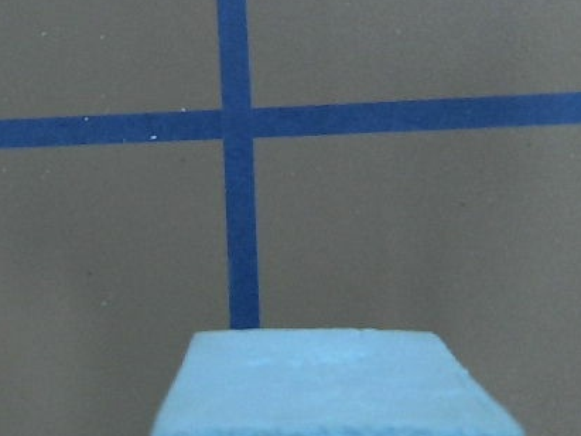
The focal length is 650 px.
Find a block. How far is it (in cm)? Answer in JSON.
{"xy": [338, 397], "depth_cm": 10.6}
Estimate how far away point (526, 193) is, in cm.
20.5
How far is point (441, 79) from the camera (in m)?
0.210
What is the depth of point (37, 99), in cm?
22.4
